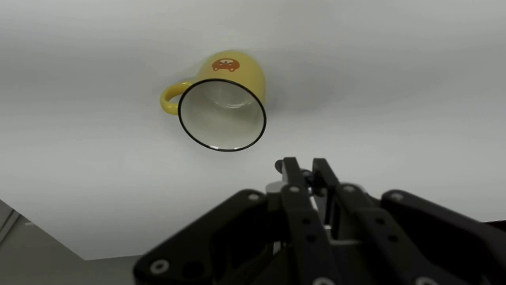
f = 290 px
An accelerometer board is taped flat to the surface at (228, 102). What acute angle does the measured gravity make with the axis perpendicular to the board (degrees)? approximately 5°
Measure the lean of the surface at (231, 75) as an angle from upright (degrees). approximately 4°
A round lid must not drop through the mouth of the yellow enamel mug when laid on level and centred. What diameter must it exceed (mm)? approximately 87mm
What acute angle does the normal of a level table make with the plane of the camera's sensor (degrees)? approximately 48°
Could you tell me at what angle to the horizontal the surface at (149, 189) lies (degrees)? approximately 0°
